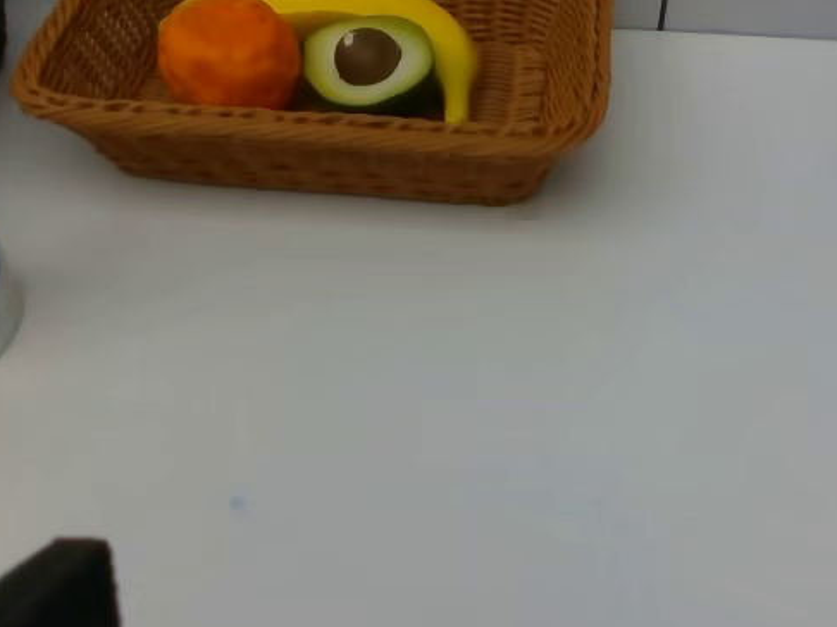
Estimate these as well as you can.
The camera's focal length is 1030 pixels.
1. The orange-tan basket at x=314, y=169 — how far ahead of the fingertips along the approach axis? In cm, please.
42.9
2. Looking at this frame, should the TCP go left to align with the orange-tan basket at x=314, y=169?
Yes
